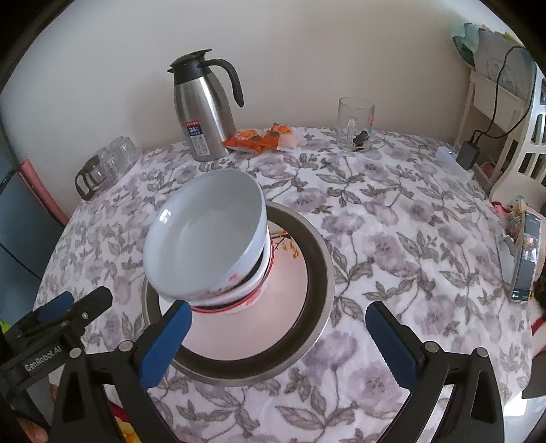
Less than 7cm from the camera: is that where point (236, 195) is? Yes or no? No.
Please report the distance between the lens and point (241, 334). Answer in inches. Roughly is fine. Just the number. 7
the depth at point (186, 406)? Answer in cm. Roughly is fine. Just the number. 19
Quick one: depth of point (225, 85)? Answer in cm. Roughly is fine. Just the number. 45
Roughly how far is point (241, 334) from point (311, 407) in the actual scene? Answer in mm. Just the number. 124
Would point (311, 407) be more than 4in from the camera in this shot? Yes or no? Yes.
